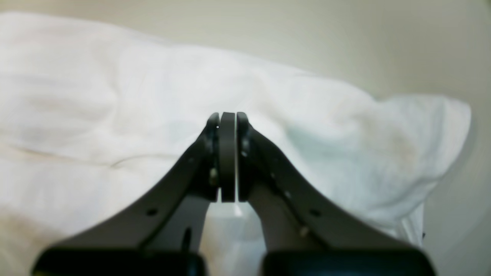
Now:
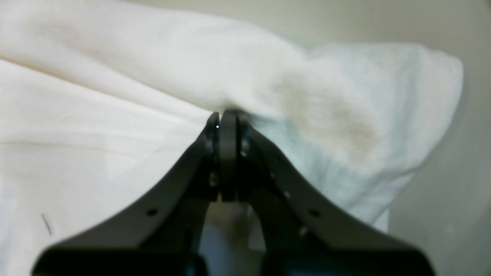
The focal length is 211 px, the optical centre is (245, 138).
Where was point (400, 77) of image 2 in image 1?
[428, 124]
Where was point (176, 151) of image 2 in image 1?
hidden
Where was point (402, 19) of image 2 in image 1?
[435, 83]
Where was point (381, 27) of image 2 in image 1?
[418, 86]
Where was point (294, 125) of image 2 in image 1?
[350, 143]
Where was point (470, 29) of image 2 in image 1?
[486, 98]
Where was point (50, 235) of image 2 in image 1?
hidden
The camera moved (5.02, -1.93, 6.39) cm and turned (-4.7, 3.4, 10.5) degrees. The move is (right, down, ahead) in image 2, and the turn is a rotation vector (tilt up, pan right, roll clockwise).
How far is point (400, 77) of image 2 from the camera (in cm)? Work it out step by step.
Same point in image 1: (428, 124)
Lens distortion: small
With the camera's turn undone = (428, 124) rotated by (4.7, -3.4, -10.5) degrees = (403, 77)
Shift in x = 403 - 400 = 3 px, too small to triangulate
Estimated depth: about 13.7 cm
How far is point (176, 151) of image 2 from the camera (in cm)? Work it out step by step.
Same point in image 1: hidden, so can't triangulate
Estimated depth: about 13.3 cm
